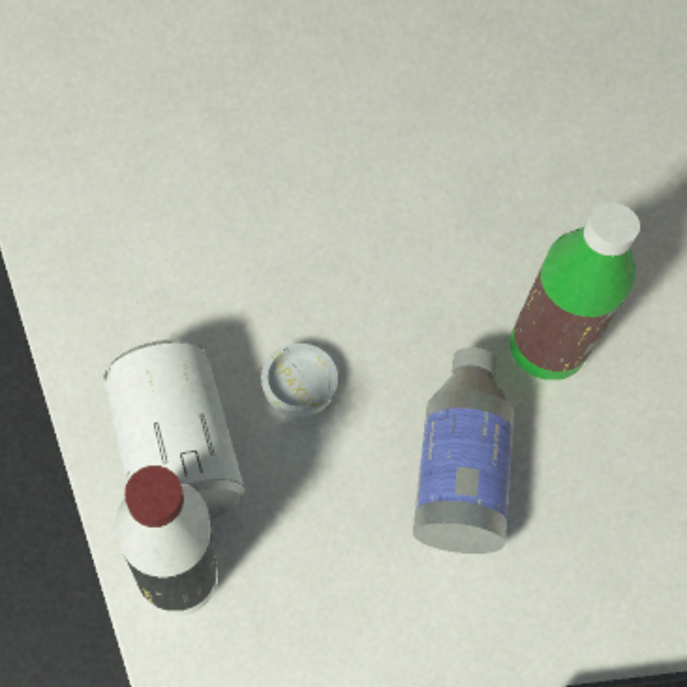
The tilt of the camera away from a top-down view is 28 degrees.
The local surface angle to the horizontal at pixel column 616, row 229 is 0 degrees.
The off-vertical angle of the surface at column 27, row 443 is 90 degrees.
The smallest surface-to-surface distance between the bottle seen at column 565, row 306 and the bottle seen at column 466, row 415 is 1.0 in.
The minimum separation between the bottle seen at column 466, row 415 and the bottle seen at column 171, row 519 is 5.1 in.
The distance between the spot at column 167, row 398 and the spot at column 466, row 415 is 7.7 in.
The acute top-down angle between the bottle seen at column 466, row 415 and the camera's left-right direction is 82 degrees.
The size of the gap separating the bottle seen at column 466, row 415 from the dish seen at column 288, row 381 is 2.5 in.
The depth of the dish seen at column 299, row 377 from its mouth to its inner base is 0.5 in.
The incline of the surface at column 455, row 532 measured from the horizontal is 89 degrees.
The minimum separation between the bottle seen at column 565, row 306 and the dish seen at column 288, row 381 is 5.2 in.
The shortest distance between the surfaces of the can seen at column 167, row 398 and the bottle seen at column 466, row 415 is 4.4 in.
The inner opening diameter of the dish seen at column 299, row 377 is 1.8 in.
